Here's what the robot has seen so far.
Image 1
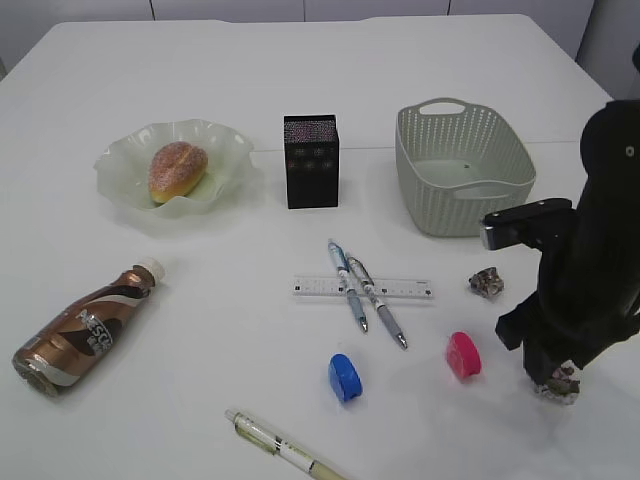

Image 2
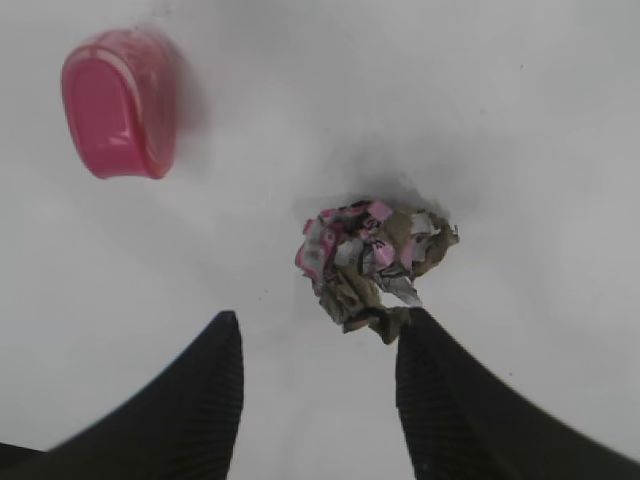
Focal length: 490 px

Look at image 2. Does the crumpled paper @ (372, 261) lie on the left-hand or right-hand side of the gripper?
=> right
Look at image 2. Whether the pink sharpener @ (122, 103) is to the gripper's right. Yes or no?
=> No.
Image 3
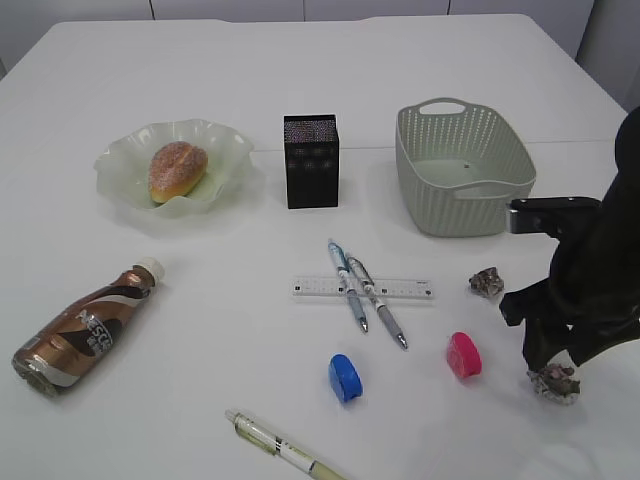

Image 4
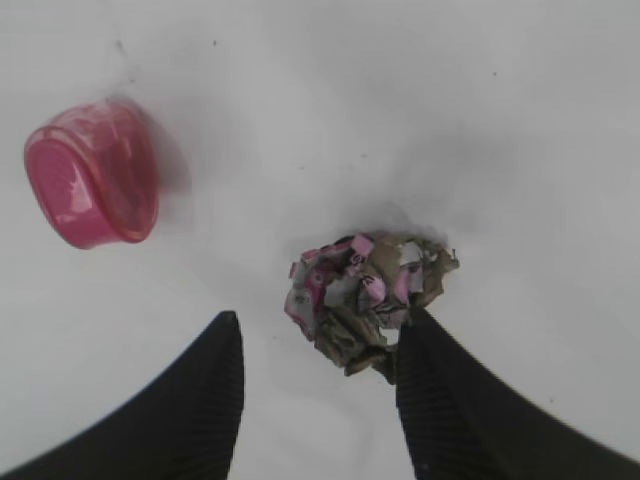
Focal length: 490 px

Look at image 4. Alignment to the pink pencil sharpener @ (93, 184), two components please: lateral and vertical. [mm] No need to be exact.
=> 56 to the left, then 30 up
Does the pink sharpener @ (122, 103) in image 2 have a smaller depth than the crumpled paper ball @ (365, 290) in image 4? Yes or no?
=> Yes.
